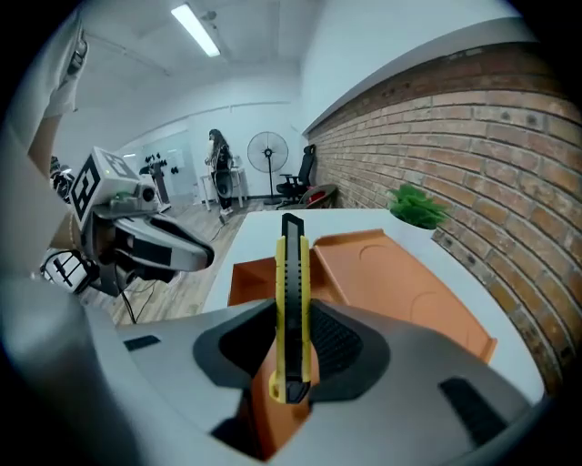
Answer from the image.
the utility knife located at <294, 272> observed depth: 0.11 meters
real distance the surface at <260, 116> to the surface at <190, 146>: 1.65 meters
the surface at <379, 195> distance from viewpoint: 0.75 meters
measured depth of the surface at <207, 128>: 2.21 meters
